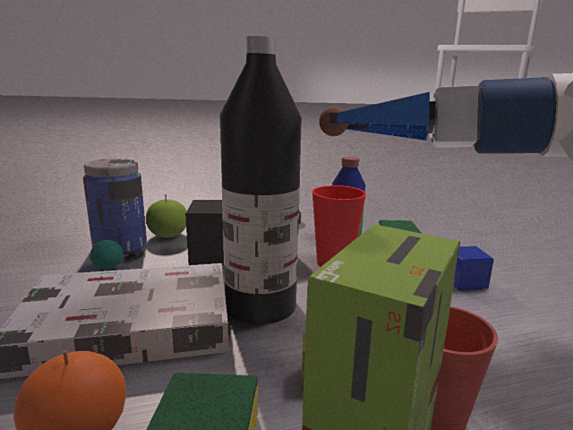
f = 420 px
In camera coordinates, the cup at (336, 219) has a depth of fifty-nine centimetres.
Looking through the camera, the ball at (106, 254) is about sixty centimetres away.
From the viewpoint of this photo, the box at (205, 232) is sixty-two centimetres away.
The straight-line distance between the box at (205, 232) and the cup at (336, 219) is nineteen centimetres.
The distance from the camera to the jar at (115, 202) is sixty-four centimetres.
